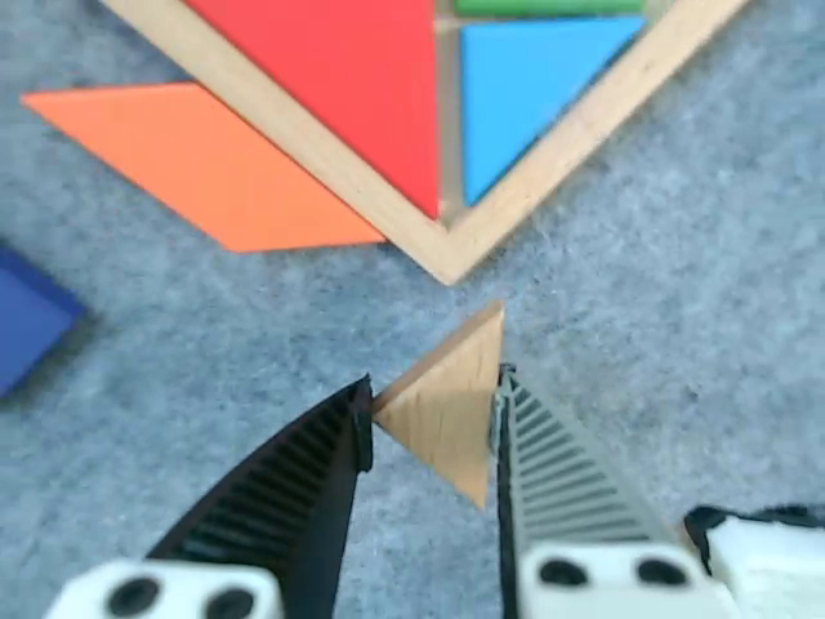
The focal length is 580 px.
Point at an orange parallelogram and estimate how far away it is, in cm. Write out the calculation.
Pixel: (206, 163)
Opposite edges: (174, 209), (239, 117)
Span in the image = √((239 − 174)² + (209 − 117)²) = 113 px
True span ≈ 2.4 cm
Depth = focal length × true span / span in the image = 580 × 2.4 / 113 = 12.3 cm
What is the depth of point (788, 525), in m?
0.168
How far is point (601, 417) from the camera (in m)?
0.159
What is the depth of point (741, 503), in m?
0.175
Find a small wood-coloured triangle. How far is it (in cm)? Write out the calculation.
Pixel: (446, 413)
Opposite edges: (380, 393), (491, 404)
Span in the image = √((491 − 380)² + (404 − 393)²) = 112 px
True span ≈ 2.4 cm
Depth = focal length × true span / span in the image = 580 × 2.4 / 112 = 12.4 cm
